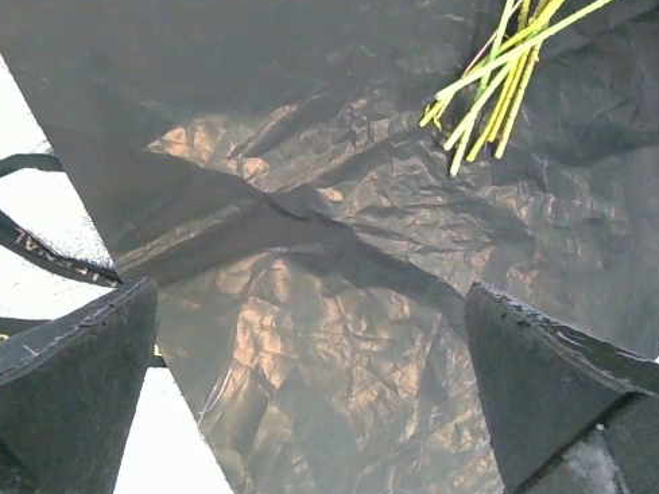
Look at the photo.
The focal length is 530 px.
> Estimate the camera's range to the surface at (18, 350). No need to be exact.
Approx. 9 cm.
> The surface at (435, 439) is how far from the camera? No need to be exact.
Approx. 37 cm.
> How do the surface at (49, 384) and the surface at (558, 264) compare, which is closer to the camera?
The surface at (49, 384).
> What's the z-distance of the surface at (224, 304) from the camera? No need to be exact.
Approx. 31 cm.
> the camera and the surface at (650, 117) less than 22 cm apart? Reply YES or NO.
NO.
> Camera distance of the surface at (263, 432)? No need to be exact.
Approx. 32 cm.
